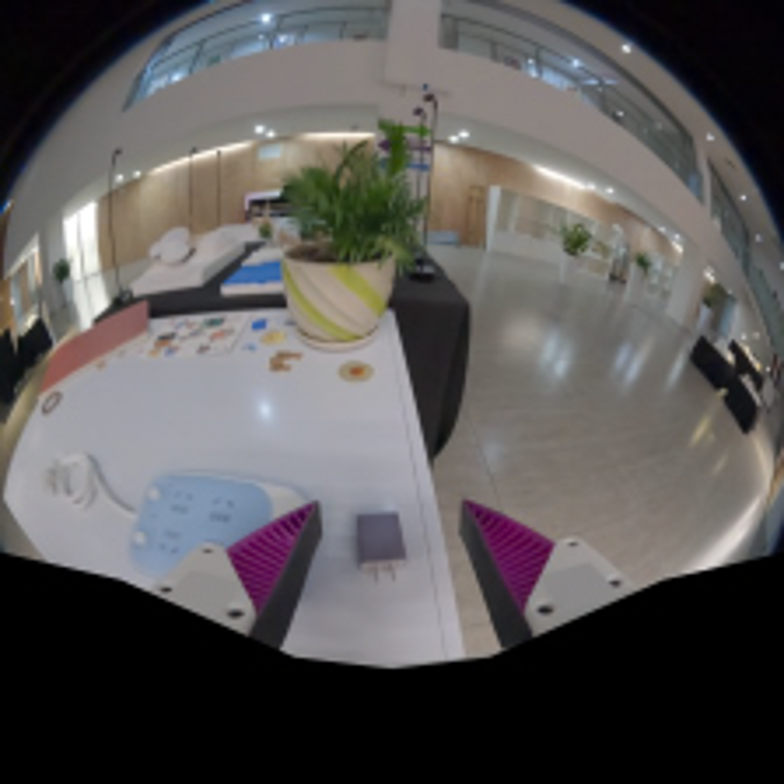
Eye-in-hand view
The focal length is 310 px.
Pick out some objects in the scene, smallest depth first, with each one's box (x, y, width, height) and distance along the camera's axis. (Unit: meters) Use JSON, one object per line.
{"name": "blue power strip", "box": [133, 476, 140, 102], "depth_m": 0.200}
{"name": "green potted plant", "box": [284, 122, 140, 228], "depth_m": 0.346}
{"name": "striped plant pot", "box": [284, 256, 112, 90], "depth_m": 0.407}
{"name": "round wooden coaster", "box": [340, 360, 34, 22], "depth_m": 0.448}
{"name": "brown wooden puzzle piece", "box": [270, 350, 31, 21], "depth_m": 0.461}
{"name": "sticker sheet", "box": [144, 312, 104, 48], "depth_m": 0.508}
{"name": "sticker sheet", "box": [238, 312, 56, 42], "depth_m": 0.529}
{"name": "blue book", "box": [220, 262, 64, 32], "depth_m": 0.742}
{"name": "green potted plant", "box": [560, 224, 32, 60], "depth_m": 3.668}

